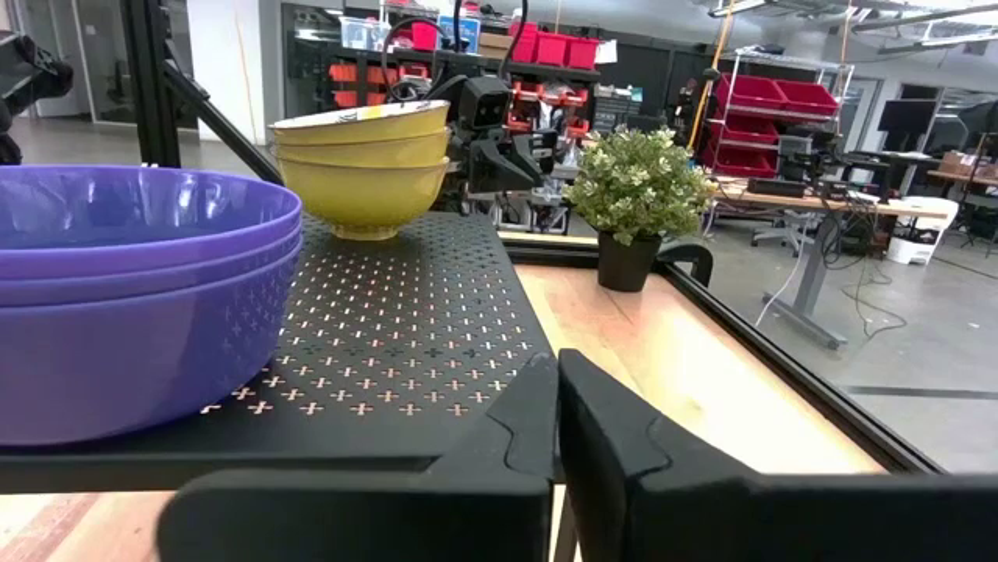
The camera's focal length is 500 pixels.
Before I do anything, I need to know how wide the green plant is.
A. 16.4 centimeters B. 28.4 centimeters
A
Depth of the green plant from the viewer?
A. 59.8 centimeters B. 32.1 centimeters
A
